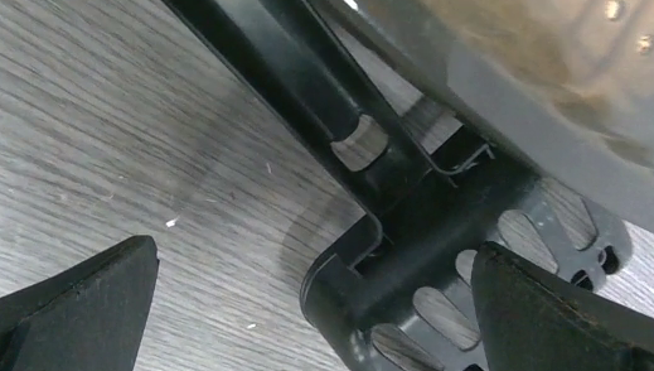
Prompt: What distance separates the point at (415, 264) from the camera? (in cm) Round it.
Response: The point at (415, 264) sits about 15 cm away.

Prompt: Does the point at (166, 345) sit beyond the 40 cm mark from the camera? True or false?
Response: False

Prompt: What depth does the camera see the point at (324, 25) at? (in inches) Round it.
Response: The point at (324, 25) sits about 5 in away.

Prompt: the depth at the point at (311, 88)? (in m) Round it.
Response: Depth: 0.14 m.

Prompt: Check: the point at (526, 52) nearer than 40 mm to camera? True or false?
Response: False

